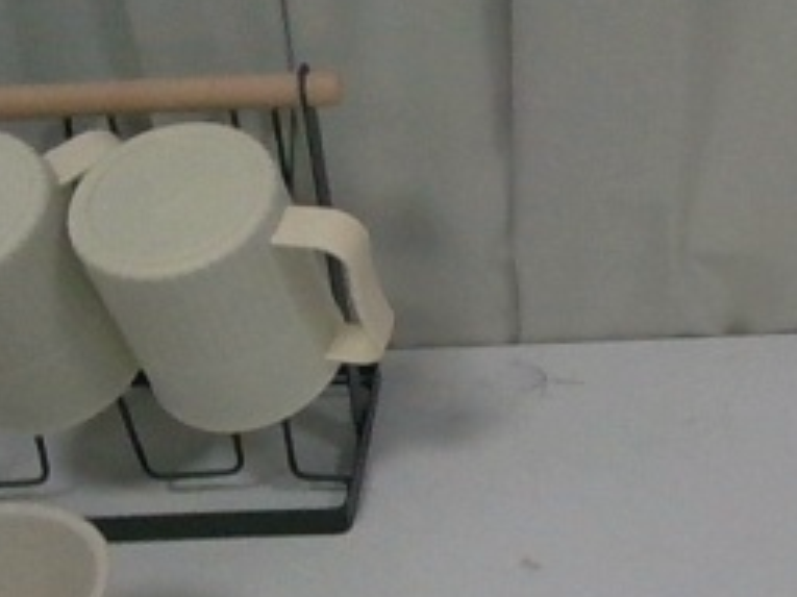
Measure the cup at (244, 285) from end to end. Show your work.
Real size ≈ 11.7 cm
Opposite edges: (156, 128), (308, 398)
Size in pixels = sqrt((308 - 156)^2 + (398 - 128)^2) = 310 px
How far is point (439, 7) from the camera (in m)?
0.530
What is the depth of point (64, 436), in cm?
57.1
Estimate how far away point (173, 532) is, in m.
0.524
